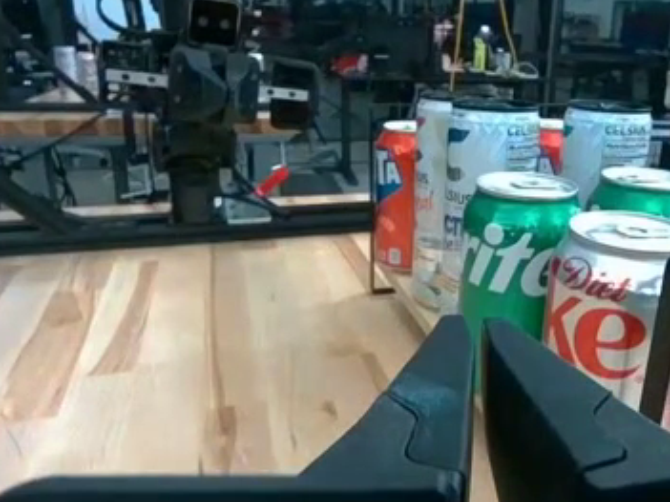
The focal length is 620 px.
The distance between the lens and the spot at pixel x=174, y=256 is 26.9 inches.
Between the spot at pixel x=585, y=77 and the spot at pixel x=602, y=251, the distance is 192.2 inches.
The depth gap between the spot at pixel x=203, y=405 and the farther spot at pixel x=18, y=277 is 8.5 inches.
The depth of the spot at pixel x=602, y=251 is 9.4 inches.
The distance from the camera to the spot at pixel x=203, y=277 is 24.5 inches.
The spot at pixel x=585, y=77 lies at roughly 179.5 inches from the camera.
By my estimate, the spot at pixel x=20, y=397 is 17.2 inches from the camera.
